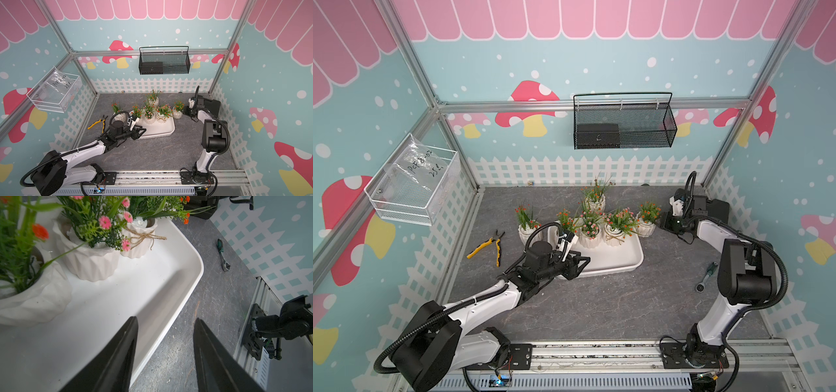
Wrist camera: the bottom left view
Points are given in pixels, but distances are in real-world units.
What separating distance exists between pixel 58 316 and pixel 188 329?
0.876ft

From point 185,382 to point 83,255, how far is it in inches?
11.07

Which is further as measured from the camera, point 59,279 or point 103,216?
point 59,279

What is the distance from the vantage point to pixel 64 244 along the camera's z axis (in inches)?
5.66

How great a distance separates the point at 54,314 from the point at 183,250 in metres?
0.277

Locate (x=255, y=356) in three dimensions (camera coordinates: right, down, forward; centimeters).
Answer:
(30.8, 19.0, 33.9)

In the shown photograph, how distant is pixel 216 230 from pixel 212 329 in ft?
1.520

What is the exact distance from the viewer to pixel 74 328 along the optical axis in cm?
17.5

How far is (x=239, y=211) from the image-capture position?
1.596 ft

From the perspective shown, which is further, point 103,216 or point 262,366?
point 262,366

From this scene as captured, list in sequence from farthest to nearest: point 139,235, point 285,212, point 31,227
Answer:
point 285,212
point 139,235
point 31,227

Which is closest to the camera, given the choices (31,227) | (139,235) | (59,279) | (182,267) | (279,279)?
(31,227)

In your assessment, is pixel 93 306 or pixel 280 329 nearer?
pixel 93 306

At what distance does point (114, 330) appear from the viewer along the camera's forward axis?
198 millimetres

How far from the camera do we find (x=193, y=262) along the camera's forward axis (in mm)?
271

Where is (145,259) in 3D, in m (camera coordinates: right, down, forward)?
(-0.027, -0.075, 0.279)

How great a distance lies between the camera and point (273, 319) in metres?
0.328

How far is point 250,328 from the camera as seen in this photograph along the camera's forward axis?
1.197 ft

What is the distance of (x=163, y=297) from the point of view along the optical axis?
25.6 cm

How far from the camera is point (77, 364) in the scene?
0.515 ft

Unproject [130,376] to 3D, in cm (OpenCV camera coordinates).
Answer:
(-1.9, 5.9, 8.1)

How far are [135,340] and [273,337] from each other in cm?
46.7

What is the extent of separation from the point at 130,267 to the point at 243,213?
1.870 feet
